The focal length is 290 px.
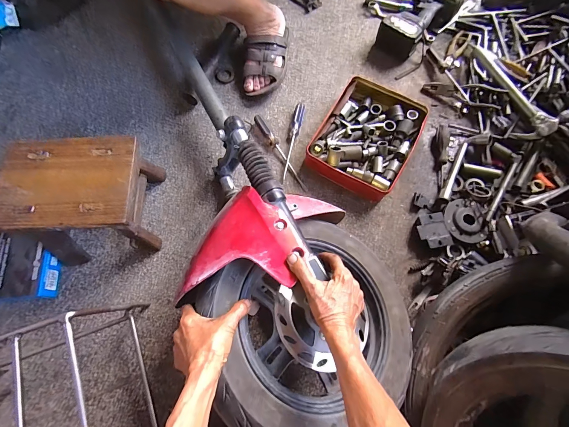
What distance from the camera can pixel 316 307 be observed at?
402 millimetres

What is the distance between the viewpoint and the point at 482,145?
70.0cm

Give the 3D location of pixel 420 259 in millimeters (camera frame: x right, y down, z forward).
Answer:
(302, 103, 648)

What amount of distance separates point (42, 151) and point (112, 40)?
48.6 cm

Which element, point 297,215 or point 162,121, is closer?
point 297,215

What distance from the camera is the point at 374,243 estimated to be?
2.162 ft

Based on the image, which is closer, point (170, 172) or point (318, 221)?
point (318, 221)

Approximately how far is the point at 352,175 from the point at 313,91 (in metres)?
0.276

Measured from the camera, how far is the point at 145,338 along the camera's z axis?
1.963ft

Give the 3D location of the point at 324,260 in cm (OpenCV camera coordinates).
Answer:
(6.4, 7.4, 46.7)

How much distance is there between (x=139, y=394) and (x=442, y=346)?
22.63 inches

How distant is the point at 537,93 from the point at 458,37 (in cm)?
25.7

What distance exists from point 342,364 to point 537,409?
0.311 meters

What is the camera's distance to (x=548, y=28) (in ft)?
2.504

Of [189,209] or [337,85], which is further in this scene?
[337,85]

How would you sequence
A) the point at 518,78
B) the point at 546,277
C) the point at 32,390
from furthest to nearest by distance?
the point at 518,78, the point at 32,390, the point at 546,277

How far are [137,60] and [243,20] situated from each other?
33.6 cm

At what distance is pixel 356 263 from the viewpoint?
561mm

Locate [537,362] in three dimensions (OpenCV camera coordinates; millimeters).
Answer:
(309, 182, 357)

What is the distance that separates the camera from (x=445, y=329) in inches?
20.25

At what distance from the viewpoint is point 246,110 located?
30.10 inches

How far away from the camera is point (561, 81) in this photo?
2.351 feet

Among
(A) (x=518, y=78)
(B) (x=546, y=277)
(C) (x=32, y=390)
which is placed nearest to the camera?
(B) (x=546, y=277)
